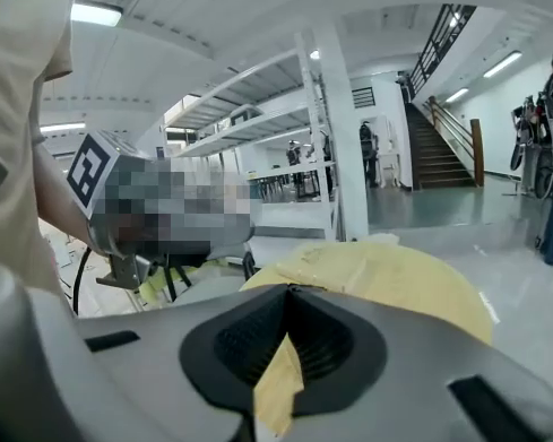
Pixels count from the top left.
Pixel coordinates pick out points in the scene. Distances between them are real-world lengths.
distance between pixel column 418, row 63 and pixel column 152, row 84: 7.49m
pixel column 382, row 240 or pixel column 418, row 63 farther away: pixel column 418, row 63
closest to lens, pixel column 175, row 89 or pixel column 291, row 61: pixel column 291, row 61
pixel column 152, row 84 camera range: 1.98m
